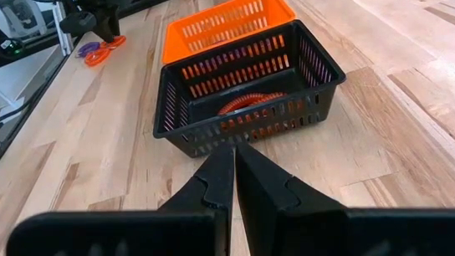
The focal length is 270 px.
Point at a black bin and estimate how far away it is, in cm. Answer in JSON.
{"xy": [278, 60], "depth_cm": 29.7}
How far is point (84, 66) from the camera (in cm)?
53.3
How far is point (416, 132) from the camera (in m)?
0.201
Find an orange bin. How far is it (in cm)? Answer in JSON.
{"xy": [258, 12], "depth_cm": 37.6}
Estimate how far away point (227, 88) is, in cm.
31.3
